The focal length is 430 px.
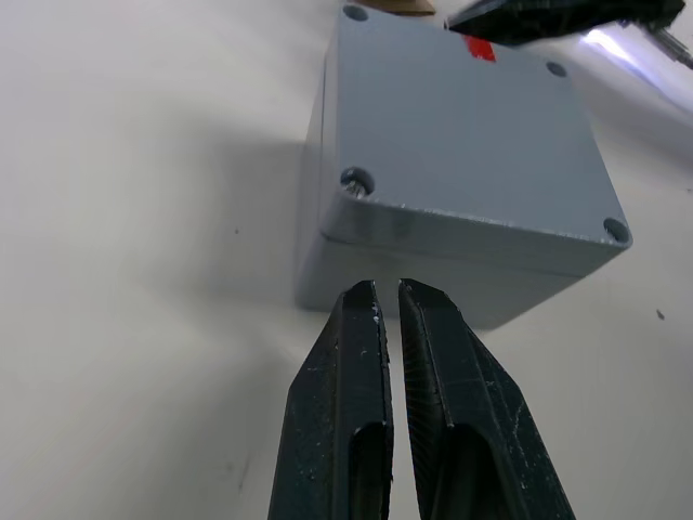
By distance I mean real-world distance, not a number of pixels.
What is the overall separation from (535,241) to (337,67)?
65mm

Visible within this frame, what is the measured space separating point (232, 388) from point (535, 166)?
0.097 metres

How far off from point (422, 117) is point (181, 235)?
3.09 inches

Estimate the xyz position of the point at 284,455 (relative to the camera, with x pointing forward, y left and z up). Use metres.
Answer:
(0.057, 0.008, -0.027)

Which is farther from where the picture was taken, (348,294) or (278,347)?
(278,347)

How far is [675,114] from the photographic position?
10.34 inches

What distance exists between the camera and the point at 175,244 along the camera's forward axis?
0.128m

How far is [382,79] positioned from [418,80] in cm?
1.1

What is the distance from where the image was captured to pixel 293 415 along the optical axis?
0.062 m

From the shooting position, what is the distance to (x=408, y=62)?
11.7 centimetres

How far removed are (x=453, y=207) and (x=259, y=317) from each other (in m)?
0.066

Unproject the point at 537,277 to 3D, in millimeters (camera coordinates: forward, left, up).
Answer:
(113, -51, -5)

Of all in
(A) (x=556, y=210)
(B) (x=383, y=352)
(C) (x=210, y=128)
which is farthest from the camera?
(C) (x=210, y=128)

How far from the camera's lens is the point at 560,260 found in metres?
0.106

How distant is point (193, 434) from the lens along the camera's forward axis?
0.106 m

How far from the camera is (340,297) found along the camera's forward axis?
0.283 feet

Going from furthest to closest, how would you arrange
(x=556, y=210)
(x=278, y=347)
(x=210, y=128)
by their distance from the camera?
1. (x=210, y=128)
2. (x=278, y=347)
3. (x=556, y=210)

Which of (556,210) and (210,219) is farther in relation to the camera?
(210,219)

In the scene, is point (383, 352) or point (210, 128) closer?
point (383, 352)

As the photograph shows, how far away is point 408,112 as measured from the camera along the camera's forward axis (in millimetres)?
106

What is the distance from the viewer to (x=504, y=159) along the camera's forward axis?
10.4 cm

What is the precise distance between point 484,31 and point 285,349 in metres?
0.177

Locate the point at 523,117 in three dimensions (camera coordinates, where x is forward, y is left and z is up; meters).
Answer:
(0.116, -0.049, 0.039)
